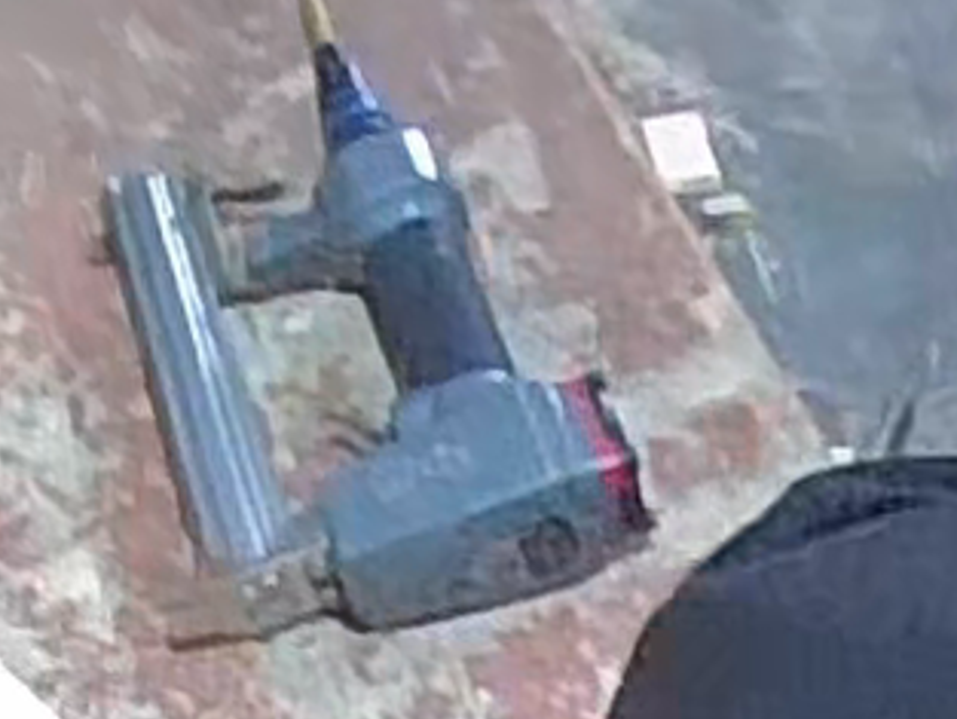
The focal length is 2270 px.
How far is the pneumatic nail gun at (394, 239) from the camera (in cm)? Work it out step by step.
Endpoints: (317, 44), (439, 623)
Physical size ≈ 21.9 cm
Size in the image = √((439 - 317)² + (623 - 44)²) = 592 px
Distance = focal length · physical size / size in the image = 2270 · 21.9 / 592 = 84.0 cm
